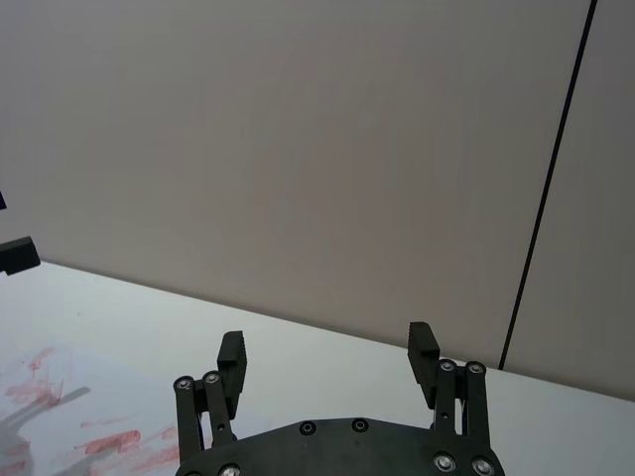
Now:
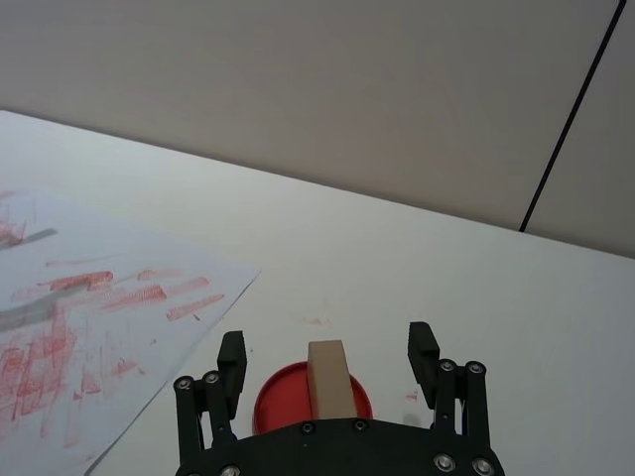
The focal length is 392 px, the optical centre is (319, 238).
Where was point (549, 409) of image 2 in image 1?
out of view
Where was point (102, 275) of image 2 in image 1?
[131, 435]
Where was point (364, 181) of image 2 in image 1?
[358, 325]
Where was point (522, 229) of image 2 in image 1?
[501, 367]
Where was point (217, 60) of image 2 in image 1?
[231, 228]
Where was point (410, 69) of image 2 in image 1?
[390, 238]
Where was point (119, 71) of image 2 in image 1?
[147, 234]
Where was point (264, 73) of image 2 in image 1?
[270, 238]
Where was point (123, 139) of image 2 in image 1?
[145, 287]
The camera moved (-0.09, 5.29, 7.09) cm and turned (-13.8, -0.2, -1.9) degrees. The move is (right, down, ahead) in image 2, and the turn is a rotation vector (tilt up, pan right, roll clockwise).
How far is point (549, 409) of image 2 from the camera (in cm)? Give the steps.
Same point in image 1: out of view, so can't triangulate
Depth ≈ 23.9 cm
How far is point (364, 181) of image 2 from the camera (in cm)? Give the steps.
Same point in image 1: (358, 325)
Lens distortion: small
Corrected for the turn = (358, 325) rotated by (13.8, 0.2, 1.9) degrees = (357, 230)
Parallax in y = 230 − 181 = 49 px
Pixels from centre = 230 − 238 = -8 px
Depth = (focal length × move down − pixels from centre × move ahead) / parallax = (392 × 5.29 − (-8) × 7.09) / 49 = (2073.68 − (-56.72)) / 49 = 2130.4 / 49 = 43.5 cm
